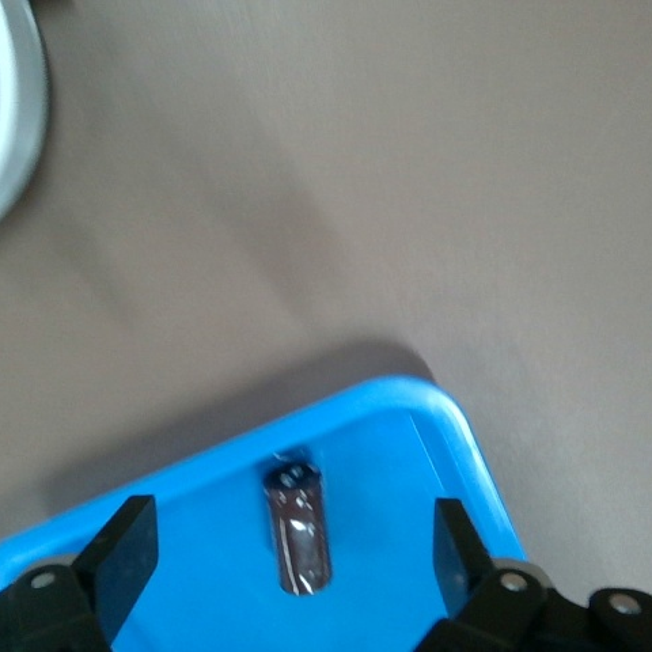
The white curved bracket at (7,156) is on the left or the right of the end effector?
From what I can see, left.
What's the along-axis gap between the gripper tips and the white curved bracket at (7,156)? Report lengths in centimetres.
Estimated 6.7 centimetres.
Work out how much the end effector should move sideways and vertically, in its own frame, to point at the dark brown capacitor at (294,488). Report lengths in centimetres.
Go 0.6 centimetres left and 2.1 centimetres down.
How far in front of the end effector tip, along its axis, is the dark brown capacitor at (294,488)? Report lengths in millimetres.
Approximately 89 millimetres.
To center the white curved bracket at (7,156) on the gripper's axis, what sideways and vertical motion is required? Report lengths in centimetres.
Move 12.5 centimetres left and 13.1 centimetres up.
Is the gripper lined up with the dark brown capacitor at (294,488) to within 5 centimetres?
yes
